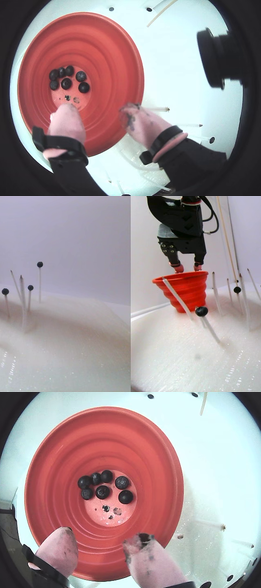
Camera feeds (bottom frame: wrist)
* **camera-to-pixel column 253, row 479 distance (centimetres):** 18
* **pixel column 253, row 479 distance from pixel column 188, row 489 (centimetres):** 6
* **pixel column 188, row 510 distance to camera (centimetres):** 18
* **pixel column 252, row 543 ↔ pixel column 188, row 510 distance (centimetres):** 6
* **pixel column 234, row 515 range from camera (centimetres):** 18
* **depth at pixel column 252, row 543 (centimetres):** 17
